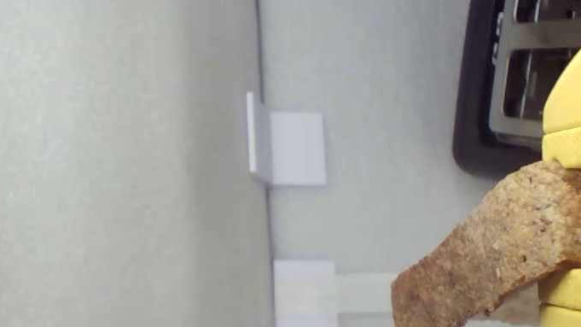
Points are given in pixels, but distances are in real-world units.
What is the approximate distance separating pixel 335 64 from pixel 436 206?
0.558 feet

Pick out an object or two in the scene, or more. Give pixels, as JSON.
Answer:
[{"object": "bread", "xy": [535, 240]}, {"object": "toaster", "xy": [535, 41]}]

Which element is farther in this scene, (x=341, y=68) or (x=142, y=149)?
(x=341, y=68)

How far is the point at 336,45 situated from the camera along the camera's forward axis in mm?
649

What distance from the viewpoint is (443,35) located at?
2.249 feet

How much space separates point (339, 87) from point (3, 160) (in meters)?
0.352

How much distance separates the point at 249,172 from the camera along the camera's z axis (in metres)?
0.560

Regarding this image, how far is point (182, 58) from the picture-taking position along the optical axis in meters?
0.506

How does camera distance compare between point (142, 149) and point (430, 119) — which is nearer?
point (142, 149)

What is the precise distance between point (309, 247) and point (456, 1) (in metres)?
0.299

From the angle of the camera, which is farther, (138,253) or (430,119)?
(430,119)

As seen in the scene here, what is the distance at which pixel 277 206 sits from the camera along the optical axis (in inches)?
23.43

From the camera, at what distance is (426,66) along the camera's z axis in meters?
0.673

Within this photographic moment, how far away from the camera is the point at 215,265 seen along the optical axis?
0.509m

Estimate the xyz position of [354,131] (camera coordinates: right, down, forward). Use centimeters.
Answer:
(6.2, -3.1, 63.7)

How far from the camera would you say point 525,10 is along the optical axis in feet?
1.821

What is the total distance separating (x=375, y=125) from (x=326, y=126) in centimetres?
5.1

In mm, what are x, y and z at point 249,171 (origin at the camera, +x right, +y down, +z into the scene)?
(-35, 6, 560)
